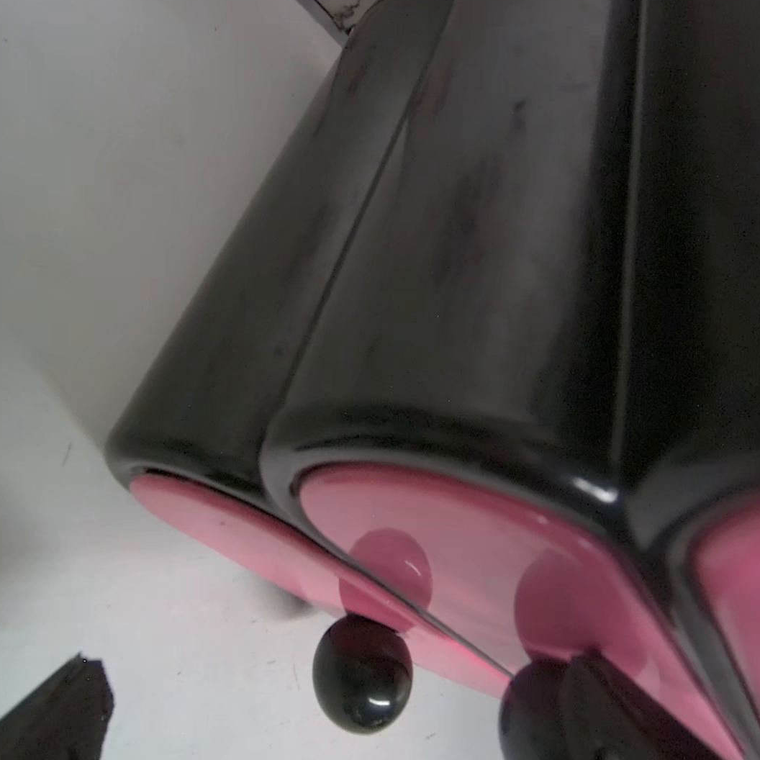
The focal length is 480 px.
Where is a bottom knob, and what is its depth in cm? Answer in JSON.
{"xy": [364, 671], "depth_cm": 13.2}
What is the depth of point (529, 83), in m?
0.072
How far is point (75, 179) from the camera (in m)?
0.131
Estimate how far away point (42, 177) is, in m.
0.125
